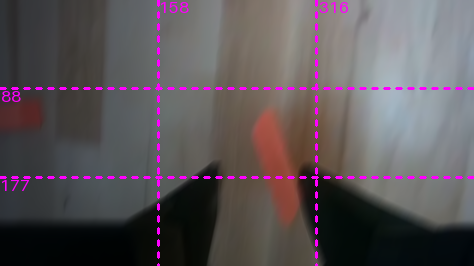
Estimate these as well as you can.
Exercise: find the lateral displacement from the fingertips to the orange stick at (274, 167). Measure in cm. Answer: Right by 1.1 cm.
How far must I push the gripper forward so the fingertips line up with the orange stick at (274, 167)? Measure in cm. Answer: Around 2.8 cm.
